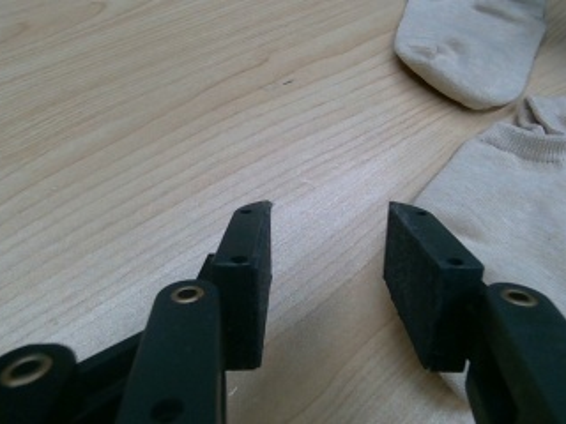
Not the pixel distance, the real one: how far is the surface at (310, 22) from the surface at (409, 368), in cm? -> About 19.5 cm.
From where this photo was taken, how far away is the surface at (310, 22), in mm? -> Maybe 226 mm.
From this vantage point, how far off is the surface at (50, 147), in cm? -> Maybe 16.3 cm.
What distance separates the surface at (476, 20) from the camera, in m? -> Depth: 0.240 m.
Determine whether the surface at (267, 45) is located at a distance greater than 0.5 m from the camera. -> no
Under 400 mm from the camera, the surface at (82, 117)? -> yes
